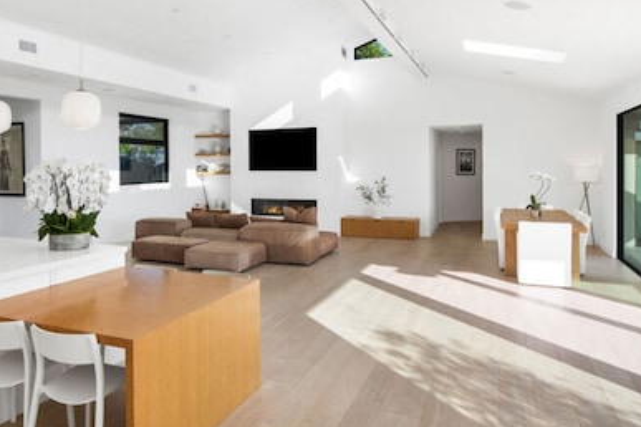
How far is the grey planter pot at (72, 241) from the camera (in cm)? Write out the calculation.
Opposite edges: (48, 243), (91, 241)
Real size ≈ 27.2 cm
Size in pixels = √((91 − 48)² + (243 − 241)²) = 43 px
Focal length ≈ 520 px
Depth = focal length × real size ÷ size in pixels = 520 × 27.2 ÷ 43 = 328.9 cm
